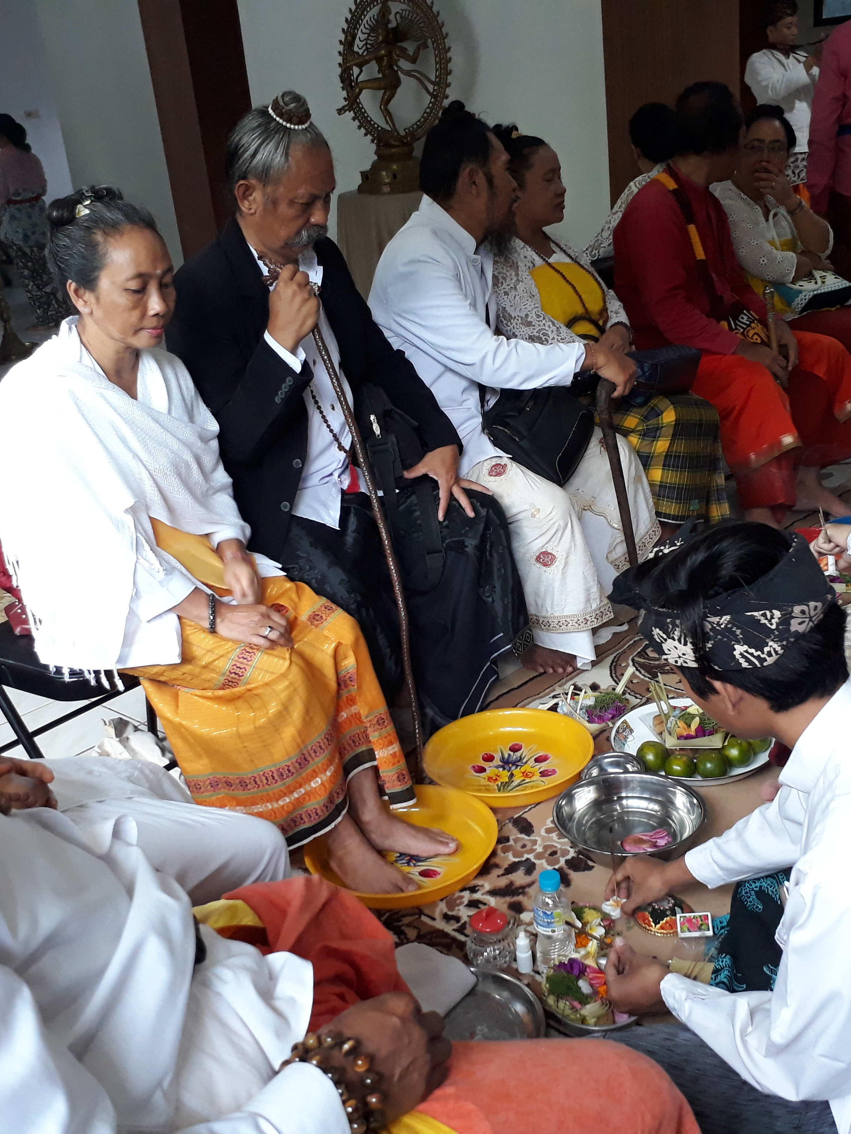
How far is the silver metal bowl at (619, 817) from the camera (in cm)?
212.2
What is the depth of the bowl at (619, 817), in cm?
212.2
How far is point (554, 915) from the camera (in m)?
1.81
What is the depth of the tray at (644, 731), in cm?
241.9
